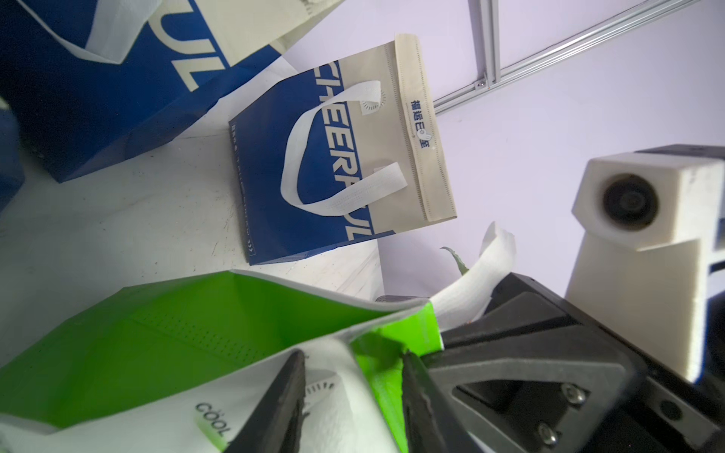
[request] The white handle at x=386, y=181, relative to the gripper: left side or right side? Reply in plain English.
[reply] To line up with the white handle at x=386, y=181, the gripper must shift right.
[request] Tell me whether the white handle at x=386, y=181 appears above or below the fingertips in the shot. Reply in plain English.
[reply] In the shot, the white handle at x=386, y=181 is above the fingertips.
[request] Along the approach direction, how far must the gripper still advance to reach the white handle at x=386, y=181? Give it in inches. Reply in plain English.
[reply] Looking down the gripper's axis, the fingertips are behind the white handle at x=386, y=181 by 7 inches.
